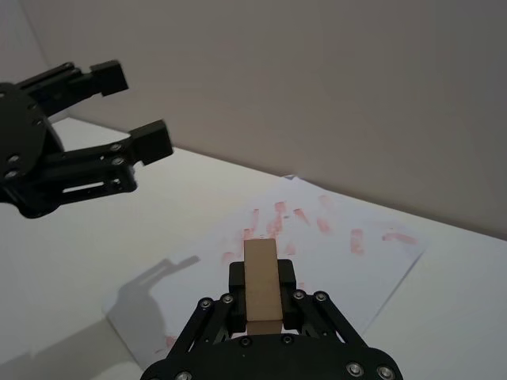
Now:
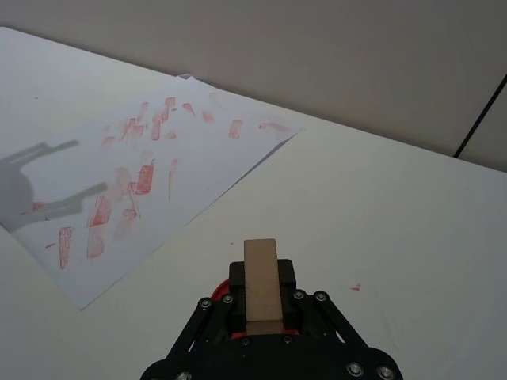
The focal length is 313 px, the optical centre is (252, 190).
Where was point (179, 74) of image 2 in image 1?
[284, 174]
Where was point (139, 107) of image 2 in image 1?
[251, 215]
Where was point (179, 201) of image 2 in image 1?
hidden
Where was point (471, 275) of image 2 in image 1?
out of view
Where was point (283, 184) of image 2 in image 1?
[429, 317]
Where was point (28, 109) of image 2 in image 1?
[149, 219]
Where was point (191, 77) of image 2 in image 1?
[296, 178]
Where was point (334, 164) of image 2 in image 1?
[486, 289]
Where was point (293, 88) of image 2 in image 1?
[415, 192]
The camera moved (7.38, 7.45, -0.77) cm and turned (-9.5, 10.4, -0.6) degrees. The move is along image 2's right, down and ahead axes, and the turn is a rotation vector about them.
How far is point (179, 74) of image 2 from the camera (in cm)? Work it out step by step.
Same point in image 1: (284, 174)
Lens distortion: small
With the camera's turn undone = (284, 174) rotated by (9.5, -10.4, 0.6) degrees = (227, 121)
Shift in x = 227 − 179 = 48 px
Pixels from centre = 227 − 252 = -25 px
Depth = (focal length × move right − pixels from centre × move ahead) ÷ shift = (313 × 7.38 − (-25) × (-0.77)) ÷ 48 = (2309.94 − 19.25) ÷ 48 = 2290.69 ÷ 48 = 47.7 cm
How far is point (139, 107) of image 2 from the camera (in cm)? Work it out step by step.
Same point in image 1: (251, 215)
Lens distortion: small
With the camera's turn undone = (251, 215) rotated by (9.5, -10.4, 0.6) degrees = (193, 163)
Shift in y = 163 − 107 = 56 px
Pixels from centre = 163 − 190 = -27 px
Depth = (focal length × move down − pixels from centre × move ahead) ÷ shift = (313 × 7.45 − (-27) × (-0.77)) ÷ 56 = (2331.85 − 20.79) ÷ 56 = 2311.06 ÷ 56 = 41.3 cm
